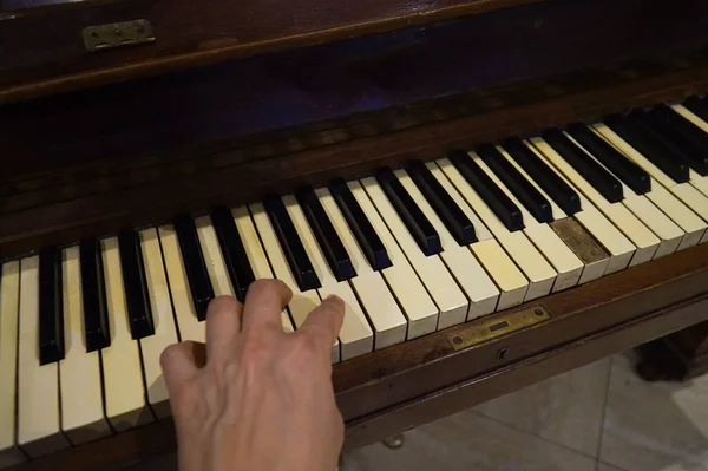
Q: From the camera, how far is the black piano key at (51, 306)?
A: Estimated at 25.5 inches.
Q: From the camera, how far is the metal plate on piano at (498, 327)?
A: Estimated at 27.0 inches.
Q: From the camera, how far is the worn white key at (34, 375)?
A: Estimated at 24.3 inches.
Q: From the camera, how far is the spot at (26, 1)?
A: Estimated at 23.6 inches.
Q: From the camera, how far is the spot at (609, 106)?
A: Estimated at 31.4 inches.
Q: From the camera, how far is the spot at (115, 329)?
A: Estimated at 25.3 inches.
